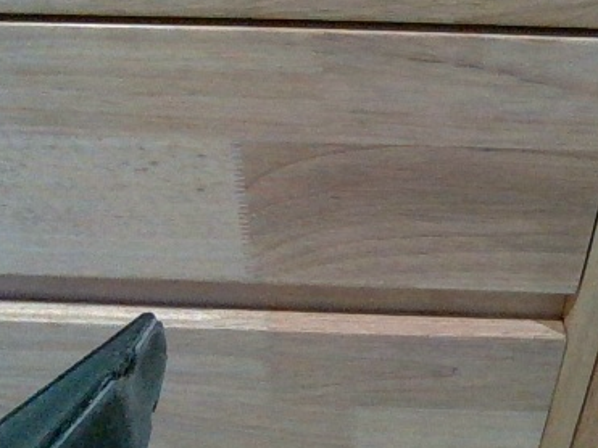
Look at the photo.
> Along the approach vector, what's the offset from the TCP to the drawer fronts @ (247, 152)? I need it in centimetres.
19
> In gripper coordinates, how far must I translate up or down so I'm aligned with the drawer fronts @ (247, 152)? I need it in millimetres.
57 down
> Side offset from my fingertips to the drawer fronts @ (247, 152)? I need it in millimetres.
61 left
